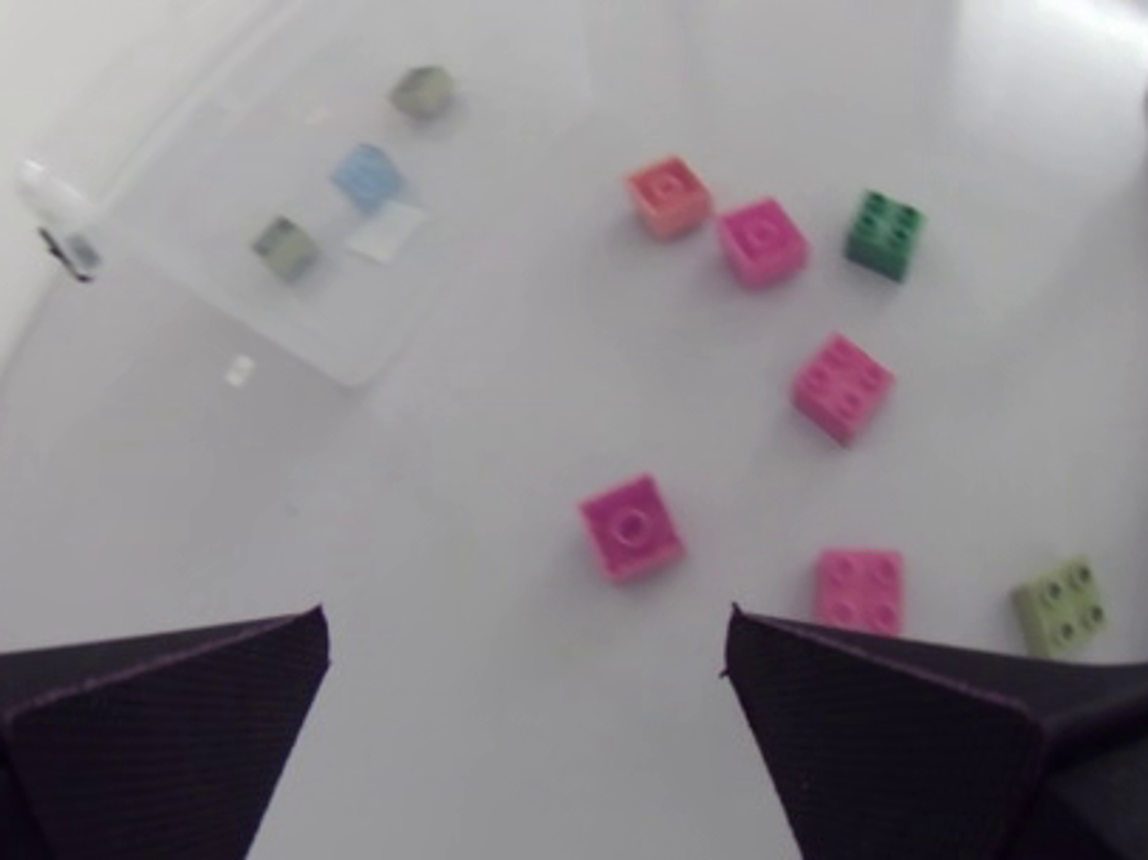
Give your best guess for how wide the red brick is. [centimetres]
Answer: 3.1
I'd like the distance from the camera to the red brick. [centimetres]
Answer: 23.8
